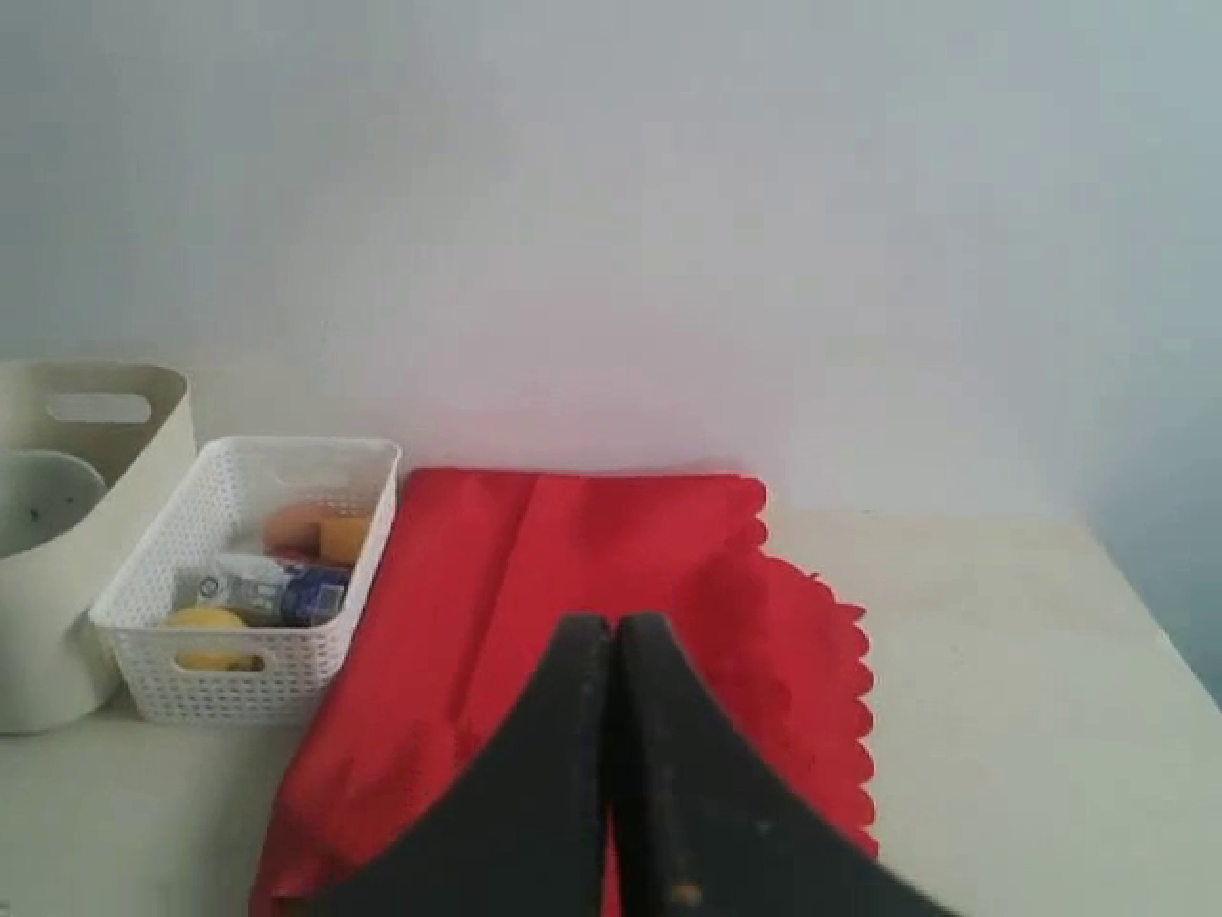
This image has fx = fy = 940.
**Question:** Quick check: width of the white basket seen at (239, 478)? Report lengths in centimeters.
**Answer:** Somewhere near 15.6 cm.

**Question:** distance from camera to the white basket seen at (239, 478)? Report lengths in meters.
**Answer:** It's 0.736 m away.

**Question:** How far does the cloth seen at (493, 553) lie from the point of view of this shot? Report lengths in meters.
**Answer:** I'd estimate 0.717 m.

